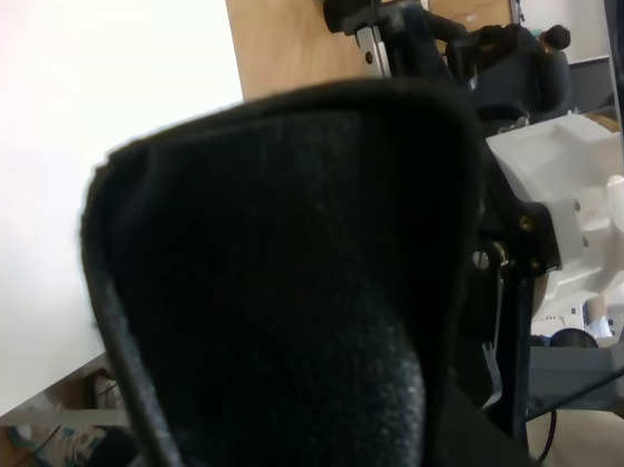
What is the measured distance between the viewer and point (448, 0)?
12.089 feet

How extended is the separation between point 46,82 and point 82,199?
0.098m

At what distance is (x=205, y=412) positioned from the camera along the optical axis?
0.240 feet

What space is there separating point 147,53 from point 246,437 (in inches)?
25.97

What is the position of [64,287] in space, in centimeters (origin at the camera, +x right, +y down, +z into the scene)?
(-19.6, 4.3, 54.0)

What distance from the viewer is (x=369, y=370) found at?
74 mm

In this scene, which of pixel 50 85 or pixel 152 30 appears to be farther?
pixel 152 30

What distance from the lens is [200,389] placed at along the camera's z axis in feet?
0.238

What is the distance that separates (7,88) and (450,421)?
1.635ft

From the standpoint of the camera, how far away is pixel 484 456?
0.080 metres

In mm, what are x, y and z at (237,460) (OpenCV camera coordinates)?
(-8, 25, 74)

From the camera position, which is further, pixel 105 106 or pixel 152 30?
pixel 152 30

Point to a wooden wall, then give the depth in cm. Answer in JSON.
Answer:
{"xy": [273, 25], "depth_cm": 274.2}

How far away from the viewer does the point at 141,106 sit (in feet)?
2.181

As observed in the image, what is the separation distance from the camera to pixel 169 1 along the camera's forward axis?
0.732 metres

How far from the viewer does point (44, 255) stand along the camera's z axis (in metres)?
0.522

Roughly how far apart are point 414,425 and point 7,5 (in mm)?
530

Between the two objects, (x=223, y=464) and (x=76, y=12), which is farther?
(x=76, y=12)
